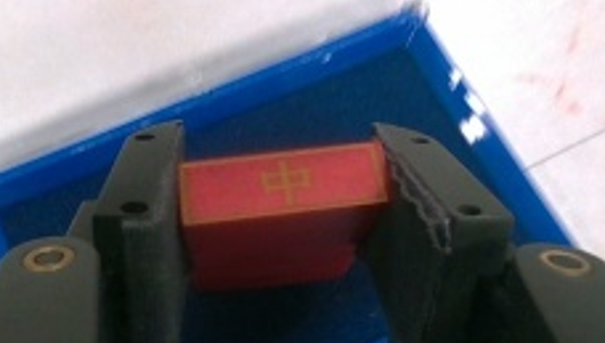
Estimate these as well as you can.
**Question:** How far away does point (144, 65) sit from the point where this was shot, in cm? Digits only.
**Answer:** 17.0

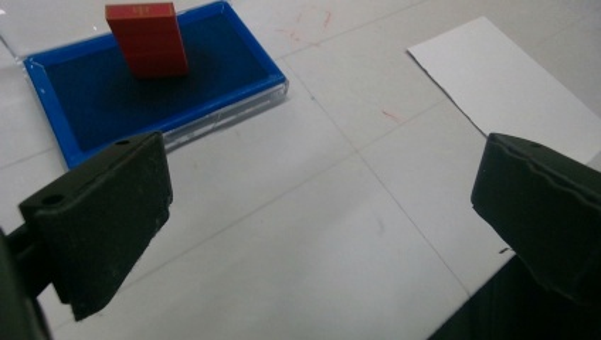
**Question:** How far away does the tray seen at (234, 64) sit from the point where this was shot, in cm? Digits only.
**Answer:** 20.2

